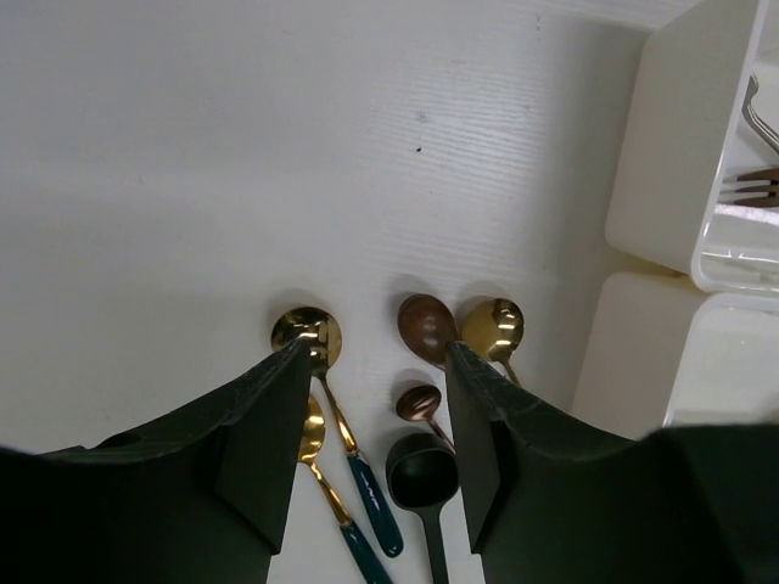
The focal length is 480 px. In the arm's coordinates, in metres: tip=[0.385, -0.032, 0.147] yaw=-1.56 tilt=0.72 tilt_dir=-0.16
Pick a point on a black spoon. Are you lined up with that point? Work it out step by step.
Black spoon: pixel (422, 481)
Where the gripper would land if lowered vertically: (350, 286)
Offset right in the picture ≈ 0.040 m
Offset up in the picture ≈ -0.120 m
Picture right, in the arm's axes = (cos(yaw), sin(yaw)) = (cos(-1.56), sin(-1.56)) = (0.011, -1.000)
Picture up, in the arm's axes = (-sin(yaw), cos(yaw)) = (1.000, 0.011)
Move = offset right × picture right + offset up × picture up = 0.040 × (0.011, -1.000) + (-0.120) × (1.000, 0.011) = (-0.120, -0.041) m
Target = tip + move = (0.385, -0.032) + (-0.120, -0.041) = (0.265, -0.073) m
Distance to move = √((-0.120)² + (-0.041)²) = 0.127 m
Lined up (within 0.02 m)? 0.127 ≥ 0.02, so no
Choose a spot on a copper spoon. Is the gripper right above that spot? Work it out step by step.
Copper spoon: pixel (426, 321)
Where the gripper would land if lowered vertically: (350, 286)
Offset right in the picture ≈ 0.042 m
Offset up in the picture ≈ -0.018 m
Picture right, in the arm's axes = (cos(yaw), sin(yaw)) = (cos(-1.56), sin(-1.56)) = (0.011, -1.000)
Picture up, in the arm's axes = (-sin(yaw), cos(yaw)) = (1.000, 0.011)
Move = offset right × picture right + offset up × picture up = 0.042 × (0.011, -1.000) + (-0.018) × (1.000, 0.011) = (-0.018, -0.042) m
Target = tip + move = (0.385, -0.032) + (-0.018, -0.042) = (0.367, -0.074) m
Distance to move = √((-0.018)² + (-0.042)²) = 0.046 m
Lined up (within 0.02 m)? 0.046 ≥ 0.02, so no
